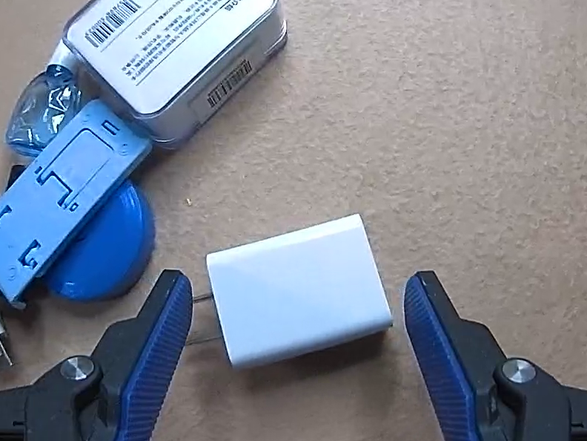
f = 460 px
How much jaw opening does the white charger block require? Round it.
Close to 5 cm.
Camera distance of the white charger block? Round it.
12 cm.
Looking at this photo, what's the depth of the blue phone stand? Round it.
Close to 14 cm.
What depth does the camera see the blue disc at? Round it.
Depth: 14 cm.
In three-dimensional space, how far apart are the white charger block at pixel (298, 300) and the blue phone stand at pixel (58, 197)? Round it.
Around 9 cm.
